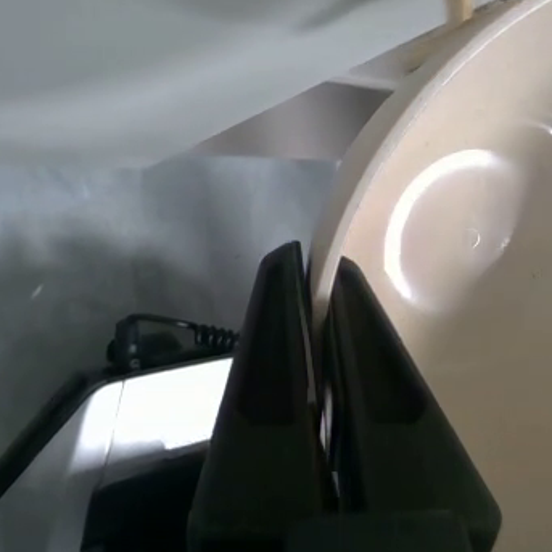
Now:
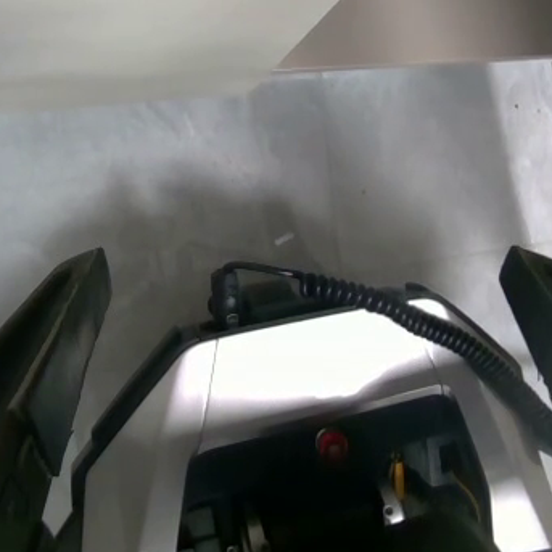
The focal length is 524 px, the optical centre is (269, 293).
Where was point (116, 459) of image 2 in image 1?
[17, 499]
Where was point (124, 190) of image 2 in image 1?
[17, 242]
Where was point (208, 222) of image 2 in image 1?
[96, 277]
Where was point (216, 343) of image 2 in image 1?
[123, 384]
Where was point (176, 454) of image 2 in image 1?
[79, 489]
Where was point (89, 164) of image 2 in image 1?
out of view
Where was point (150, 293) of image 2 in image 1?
[34, 342]
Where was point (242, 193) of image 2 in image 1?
[129, 252]
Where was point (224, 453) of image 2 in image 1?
[123, 486]
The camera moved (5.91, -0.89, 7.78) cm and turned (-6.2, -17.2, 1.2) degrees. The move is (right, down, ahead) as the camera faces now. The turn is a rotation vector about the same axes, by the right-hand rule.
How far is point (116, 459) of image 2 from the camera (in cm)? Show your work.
In image 1: (17, 499)
Lens distortion: small
With the camera's turn undone = (17, 499) rotated by (6.2, 17.2, -1.2) degrees = (199, 424)
Disparity in x = 199 - 116 = 83 px
Pixels from centre = 199 - 269 = -70 px
Depth = (focal length * move right - pixels from centre * move ahead) / disparity = (524 * 5.91 - (-70) * 7.78) / 83 = (3096.84 - (-544.6)) / 83 = 3641.44 / 83 = 43.9 cm
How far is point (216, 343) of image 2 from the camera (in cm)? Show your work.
In image 1: (123, 384)
Lens distortion: small
With the camera's turn undone = (123, 384) rotated by (6.2, 17.2, -1.2) degrees = (286, 325)
Disparity in x = 286 - 216 = 70 px
Pixels from centre = 286 - 269 = 17 px
Depth = (focal length * move right - pixels from centre * move ahead) / disparity = (524 * 5.91 - 17 * 7.78) / 70 = (3096.84 - 132.26) / 70 = 2964.58 / 70 = 42.4 cm
